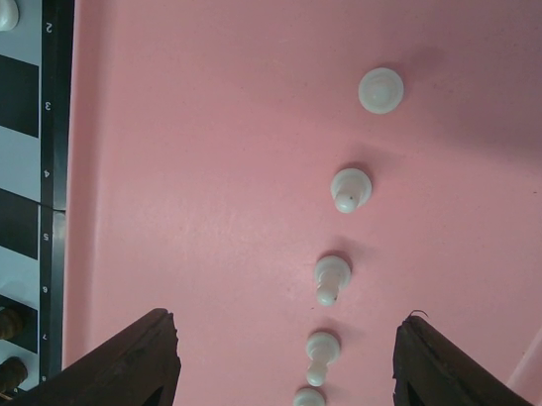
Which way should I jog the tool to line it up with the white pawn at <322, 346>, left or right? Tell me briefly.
Right for the white pawn at <322, 346>.
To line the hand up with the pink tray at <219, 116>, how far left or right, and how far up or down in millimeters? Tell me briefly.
30 mm left and 32 mm up in the tool frame.
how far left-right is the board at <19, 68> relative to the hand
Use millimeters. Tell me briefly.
Approximately 115 mm left.
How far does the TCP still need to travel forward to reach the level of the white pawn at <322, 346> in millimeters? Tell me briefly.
Still 58 mm.
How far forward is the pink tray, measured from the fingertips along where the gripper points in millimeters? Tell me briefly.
Around 87 mm forward.
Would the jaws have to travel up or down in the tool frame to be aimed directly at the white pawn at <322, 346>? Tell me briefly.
The gripper should go down.
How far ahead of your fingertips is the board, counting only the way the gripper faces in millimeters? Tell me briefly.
Around 97 mm to go.
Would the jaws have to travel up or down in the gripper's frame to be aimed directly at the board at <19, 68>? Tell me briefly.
The gripper should go up.
